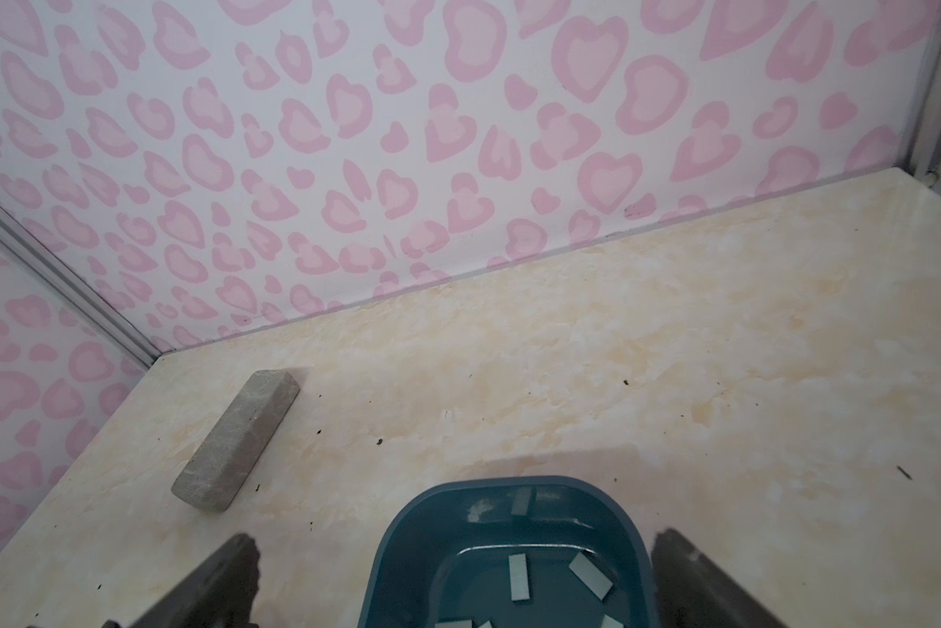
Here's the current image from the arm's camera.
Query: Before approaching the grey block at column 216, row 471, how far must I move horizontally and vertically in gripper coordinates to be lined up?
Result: left: 246 millimetres, down: 238 millimetres
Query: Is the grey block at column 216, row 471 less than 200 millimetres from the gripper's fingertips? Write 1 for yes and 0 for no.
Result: 0
